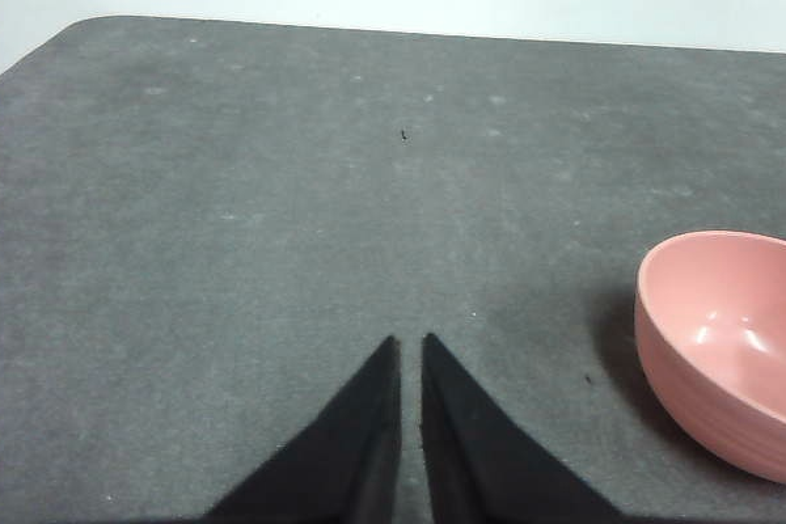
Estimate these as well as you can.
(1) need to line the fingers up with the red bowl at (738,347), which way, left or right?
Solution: right
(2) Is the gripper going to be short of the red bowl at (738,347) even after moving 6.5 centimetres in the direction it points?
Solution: yes
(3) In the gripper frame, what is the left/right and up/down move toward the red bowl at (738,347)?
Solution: right: 15.6 centimetres and down: 9.2 centimetres
